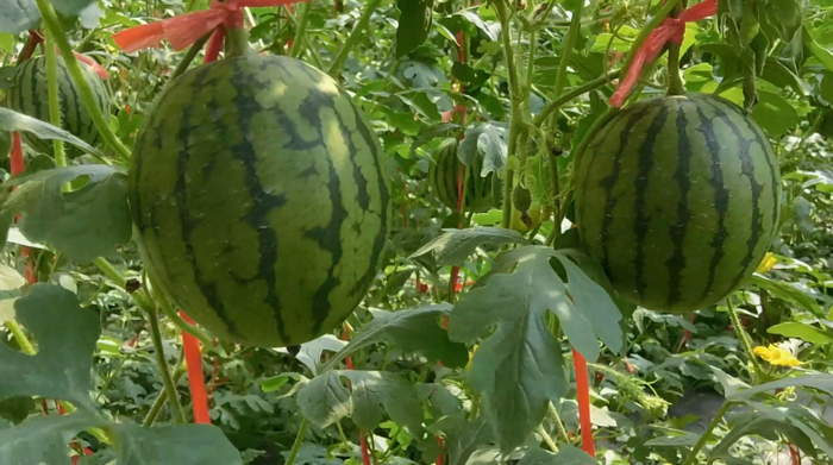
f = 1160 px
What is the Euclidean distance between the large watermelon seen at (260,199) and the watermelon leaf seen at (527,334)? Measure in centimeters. I get 20.2 cm.
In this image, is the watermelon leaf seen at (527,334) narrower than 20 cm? yes
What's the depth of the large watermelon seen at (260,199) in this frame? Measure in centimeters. Maybe 75.2 cm.
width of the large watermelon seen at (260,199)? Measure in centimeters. Approximately 16.8 cm.
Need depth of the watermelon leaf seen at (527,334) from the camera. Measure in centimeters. Somewhere near 78.6 cm.
